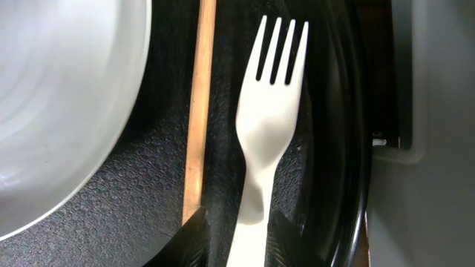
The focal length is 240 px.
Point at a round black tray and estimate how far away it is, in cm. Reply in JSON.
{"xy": [148, 188], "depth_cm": 11.1}
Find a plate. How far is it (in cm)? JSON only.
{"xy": [60, 96], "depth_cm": 10.0}
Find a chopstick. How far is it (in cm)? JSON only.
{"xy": [198, 111], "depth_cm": 10.2}
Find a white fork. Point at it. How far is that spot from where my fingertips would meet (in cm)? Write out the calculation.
Where the fingertips would meet: pixel (234, 221), depth ≈ 9.5 cm
White fork: pixel (271, 111), depth ≈ 10.1 cm
Forward = object depth − fingertip depth = 10.1 − 9.5 = 0.6 cm
Right of the fingertips ≈ 1.5 cm
Down from the fingertips ≈ -4.4 cm
Straight-line distance = √(forward² + right² + down²) = √(0.6² + 1.5² + (-4.4)²) = 4.7 cm
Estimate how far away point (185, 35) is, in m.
0.101
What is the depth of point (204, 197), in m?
0.112
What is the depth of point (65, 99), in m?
0.101
